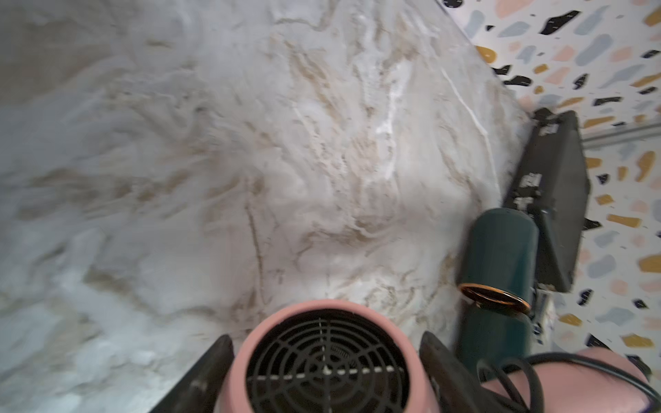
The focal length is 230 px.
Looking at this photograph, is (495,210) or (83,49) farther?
(495,210)

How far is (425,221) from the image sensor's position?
0.956 ft

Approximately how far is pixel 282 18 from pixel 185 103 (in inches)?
4.16

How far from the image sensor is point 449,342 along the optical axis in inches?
12.55

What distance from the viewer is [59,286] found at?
11.8 centimetres

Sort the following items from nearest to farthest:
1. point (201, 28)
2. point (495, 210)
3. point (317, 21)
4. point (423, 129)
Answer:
1. point (201, 28)
2. point (317, 21)
3. point (423, 129)
4. point (495, 210)

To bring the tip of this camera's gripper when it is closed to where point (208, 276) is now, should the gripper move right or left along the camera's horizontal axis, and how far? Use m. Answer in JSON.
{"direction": "left", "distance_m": 0.080}

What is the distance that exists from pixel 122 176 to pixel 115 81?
5.0 cm

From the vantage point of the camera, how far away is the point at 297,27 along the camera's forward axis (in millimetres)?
195

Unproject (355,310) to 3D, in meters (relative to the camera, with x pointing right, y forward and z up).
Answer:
(0.009, 0.077, -0.030)

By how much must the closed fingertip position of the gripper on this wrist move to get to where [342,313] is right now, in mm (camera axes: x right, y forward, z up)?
(5, -16, 19)

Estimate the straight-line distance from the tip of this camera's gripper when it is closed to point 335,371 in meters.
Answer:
0.025

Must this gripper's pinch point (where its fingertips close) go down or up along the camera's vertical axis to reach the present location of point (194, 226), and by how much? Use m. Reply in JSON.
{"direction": "up", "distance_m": 0.043}

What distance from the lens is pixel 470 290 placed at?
0.312m

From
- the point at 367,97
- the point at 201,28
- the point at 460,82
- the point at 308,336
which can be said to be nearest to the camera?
the point at 308,336

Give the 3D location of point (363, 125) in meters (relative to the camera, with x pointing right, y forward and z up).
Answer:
(0.037, 0.235, 0.084)

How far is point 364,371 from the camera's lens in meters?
0.072

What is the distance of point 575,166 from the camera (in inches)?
18.48

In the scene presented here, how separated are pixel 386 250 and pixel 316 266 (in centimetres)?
8.9

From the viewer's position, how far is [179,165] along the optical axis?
0.147 m

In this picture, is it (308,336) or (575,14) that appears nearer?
(308,336)

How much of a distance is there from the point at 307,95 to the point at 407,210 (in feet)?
0.533

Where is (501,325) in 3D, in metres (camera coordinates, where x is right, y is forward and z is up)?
(0.212, 0.281, -0.125)

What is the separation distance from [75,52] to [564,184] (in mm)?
642

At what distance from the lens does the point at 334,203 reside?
0.214 m

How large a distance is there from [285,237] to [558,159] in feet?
1.688
